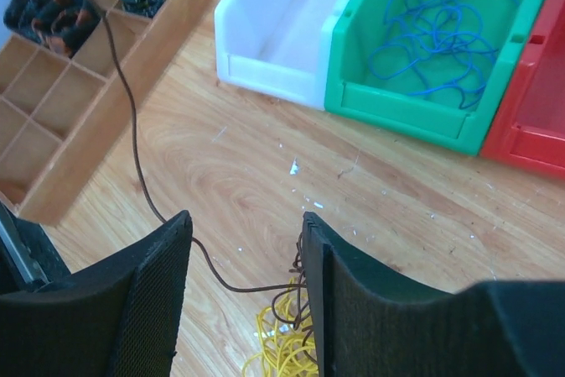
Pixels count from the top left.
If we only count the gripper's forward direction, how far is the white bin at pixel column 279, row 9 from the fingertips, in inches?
12.1 in

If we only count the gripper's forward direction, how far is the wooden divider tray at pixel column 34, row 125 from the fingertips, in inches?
9.1 in

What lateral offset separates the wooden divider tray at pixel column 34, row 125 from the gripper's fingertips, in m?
left by 0.262 m

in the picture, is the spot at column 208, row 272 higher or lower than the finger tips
lower

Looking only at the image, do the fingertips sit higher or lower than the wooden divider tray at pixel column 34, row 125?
lower

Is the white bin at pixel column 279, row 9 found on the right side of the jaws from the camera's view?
yes

